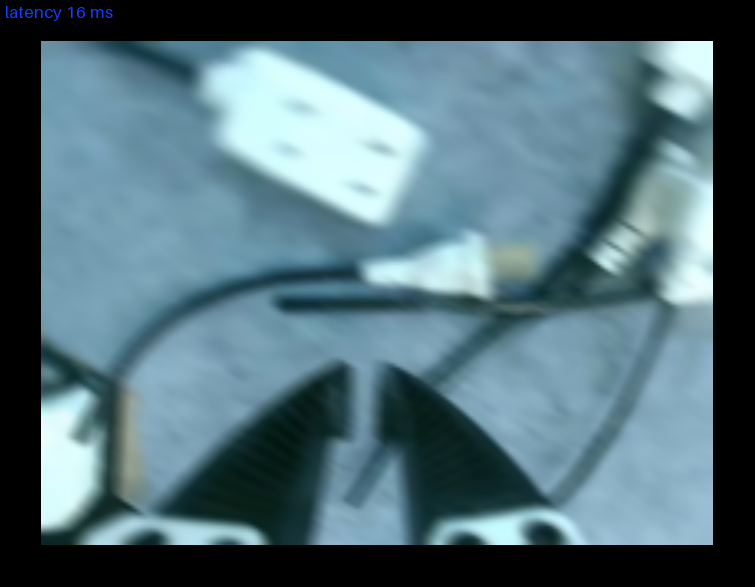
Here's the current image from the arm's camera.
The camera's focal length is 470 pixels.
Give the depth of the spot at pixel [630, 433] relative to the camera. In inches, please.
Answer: 7.2 in.
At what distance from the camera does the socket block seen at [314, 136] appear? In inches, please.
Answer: 4.8 in.
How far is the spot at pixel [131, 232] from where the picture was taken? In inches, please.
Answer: 6.1 in.
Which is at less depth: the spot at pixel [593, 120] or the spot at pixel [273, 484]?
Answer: The spot at pixel [273, 484].
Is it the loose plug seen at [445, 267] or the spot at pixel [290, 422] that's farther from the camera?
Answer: The loose plug seen at [445, 267].
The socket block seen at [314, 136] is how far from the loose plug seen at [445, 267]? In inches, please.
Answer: 2.2 in.
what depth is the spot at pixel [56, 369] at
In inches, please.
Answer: 6.6 in.
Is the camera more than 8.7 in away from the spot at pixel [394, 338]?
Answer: No.
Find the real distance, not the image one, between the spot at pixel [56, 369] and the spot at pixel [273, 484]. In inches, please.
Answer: 4.9 in.
